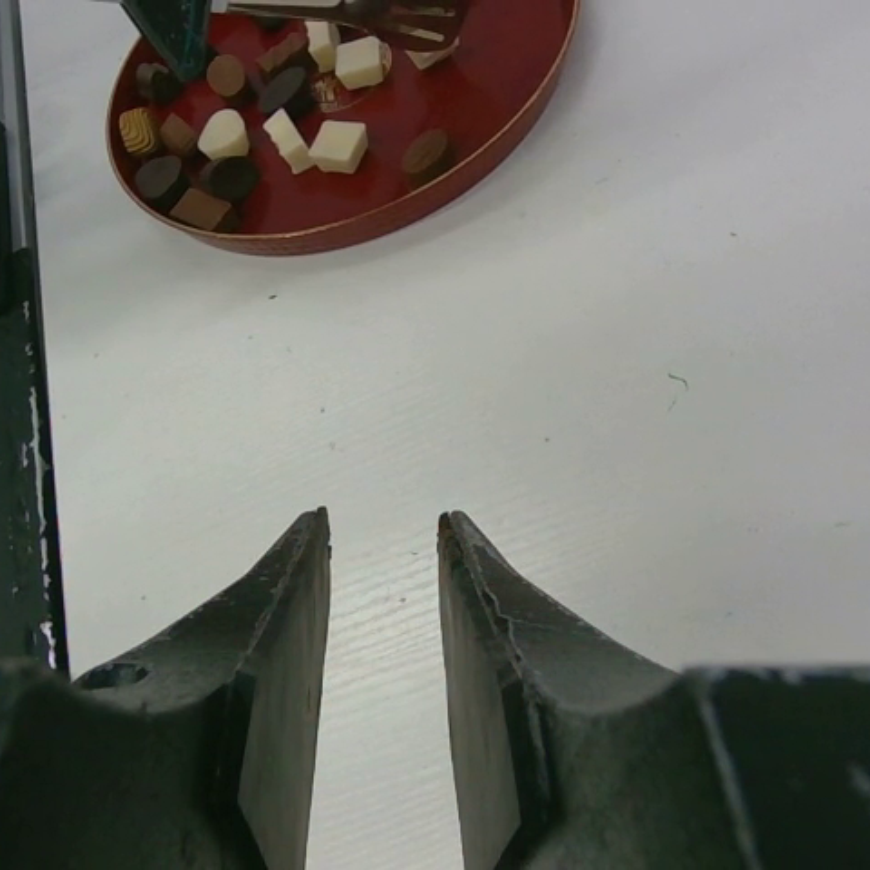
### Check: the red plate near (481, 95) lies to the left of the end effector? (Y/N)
N.

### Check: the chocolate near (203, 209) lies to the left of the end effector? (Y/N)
Y.

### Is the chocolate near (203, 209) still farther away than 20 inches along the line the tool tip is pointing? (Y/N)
N.

